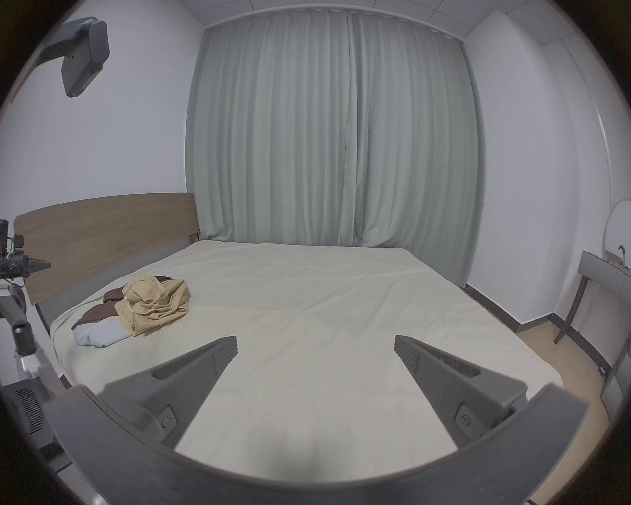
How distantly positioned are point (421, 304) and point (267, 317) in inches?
23.62

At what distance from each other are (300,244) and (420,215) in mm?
1102

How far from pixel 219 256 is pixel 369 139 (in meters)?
1.47

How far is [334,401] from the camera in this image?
0.28 m

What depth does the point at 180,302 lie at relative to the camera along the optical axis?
20.20 inches

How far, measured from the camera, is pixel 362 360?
0.38 meters

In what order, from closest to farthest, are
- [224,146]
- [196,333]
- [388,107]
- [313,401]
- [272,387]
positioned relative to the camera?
[313,401] → [272,387] → [196,333] → [388,107] → [224,146]

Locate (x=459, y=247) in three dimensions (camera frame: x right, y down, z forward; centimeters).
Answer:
(140.6, -5.2, 133.9)

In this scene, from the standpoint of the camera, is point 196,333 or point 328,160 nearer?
point 196,333

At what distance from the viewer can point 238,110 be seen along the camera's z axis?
1.14m

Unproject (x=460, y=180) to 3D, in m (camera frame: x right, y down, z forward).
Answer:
(1.306, -0.652, 1.162)

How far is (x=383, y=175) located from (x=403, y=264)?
732 millimetres

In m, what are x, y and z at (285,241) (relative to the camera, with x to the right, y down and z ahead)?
(-0.260, -0.100, 1.511)

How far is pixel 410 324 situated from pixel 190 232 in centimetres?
176.5

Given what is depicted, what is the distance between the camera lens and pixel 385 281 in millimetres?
819

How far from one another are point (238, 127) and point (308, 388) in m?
1.76

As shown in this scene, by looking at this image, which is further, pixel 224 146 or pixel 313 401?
pixel 224 146

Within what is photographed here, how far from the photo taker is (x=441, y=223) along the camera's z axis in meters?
1.33

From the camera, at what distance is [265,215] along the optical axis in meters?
1.45

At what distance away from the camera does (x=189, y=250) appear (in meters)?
1.21

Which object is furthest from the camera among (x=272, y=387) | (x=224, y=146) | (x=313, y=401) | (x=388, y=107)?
(x=224, y=146)

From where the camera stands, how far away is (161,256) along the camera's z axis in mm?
1054

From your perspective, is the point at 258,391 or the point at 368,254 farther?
the point at 368,254
